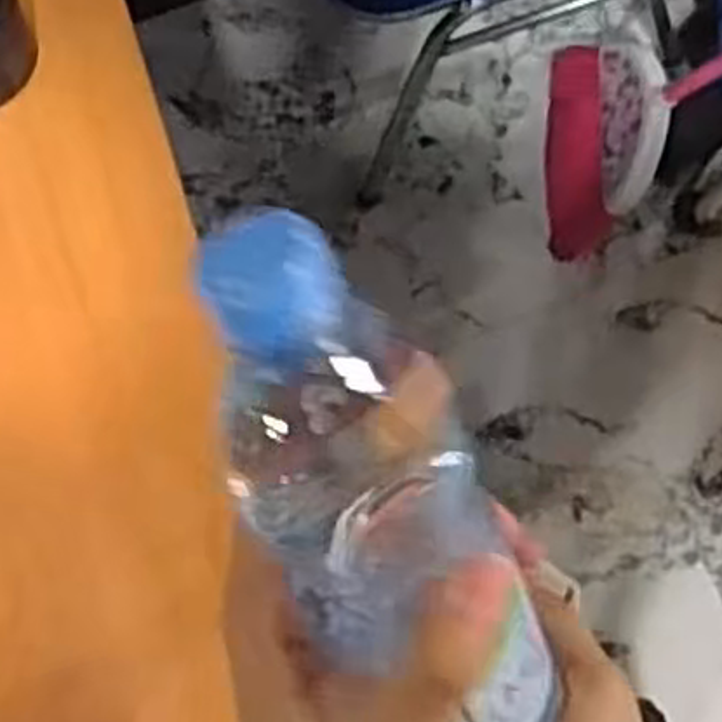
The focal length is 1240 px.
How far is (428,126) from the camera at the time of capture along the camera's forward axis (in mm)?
1776

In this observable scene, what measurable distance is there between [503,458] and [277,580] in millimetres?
1358

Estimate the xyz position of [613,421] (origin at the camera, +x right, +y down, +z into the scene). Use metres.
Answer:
(0.345, 0.083, 1.721)

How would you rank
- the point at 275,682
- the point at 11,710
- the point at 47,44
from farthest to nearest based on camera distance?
the point at 47,44 → the point at 11,710 → the point at 275,682

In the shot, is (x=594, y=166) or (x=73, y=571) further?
(x=594, y=166)

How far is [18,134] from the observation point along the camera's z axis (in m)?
0.907

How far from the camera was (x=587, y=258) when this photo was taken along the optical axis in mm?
1770

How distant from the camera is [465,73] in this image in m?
1.874

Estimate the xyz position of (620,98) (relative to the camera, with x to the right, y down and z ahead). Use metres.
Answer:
(0.351, -0.357, 1.698)

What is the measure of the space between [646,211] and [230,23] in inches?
27.02

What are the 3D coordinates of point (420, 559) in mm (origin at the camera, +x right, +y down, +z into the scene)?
(16, 55, 346)

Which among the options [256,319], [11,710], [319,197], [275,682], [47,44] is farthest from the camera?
[319,197]

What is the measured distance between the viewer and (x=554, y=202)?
71.04 inches

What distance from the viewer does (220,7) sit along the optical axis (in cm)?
189.2

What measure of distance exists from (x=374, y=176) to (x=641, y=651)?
72.6 cm

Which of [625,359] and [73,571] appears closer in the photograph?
[73,571]

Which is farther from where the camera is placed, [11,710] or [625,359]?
[625,359]

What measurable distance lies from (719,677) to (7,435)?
43.42 inches

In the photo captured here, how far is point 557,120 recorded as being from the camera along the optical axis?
5.971ft

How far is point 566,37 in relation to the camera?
1.934 m

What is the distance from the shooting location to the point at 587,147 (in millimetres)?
1782

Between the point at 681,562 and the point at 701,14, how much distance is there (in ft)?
2.723

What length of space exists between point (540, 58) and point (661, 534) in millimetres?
720
